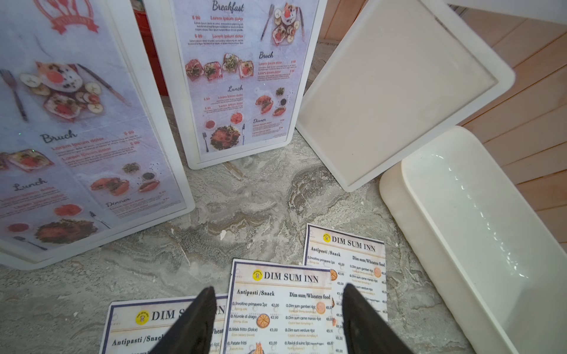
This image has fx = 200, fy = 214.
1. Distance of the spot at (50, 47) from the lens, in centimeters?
10.0 centimeters from the camera.
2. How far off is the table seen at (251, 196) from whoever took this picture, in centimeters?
Its depth is about 29.3 centimeters.
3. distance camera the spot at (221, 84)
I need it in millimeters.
Maybe 211 millimeters.
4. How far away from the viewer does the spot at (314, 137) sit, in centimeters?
I'd estimate 34.1 centimeters.
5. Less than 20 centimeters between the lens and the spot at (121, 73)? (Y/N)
Y
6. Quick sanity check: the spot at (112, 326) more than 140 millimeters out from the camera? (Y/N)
Y
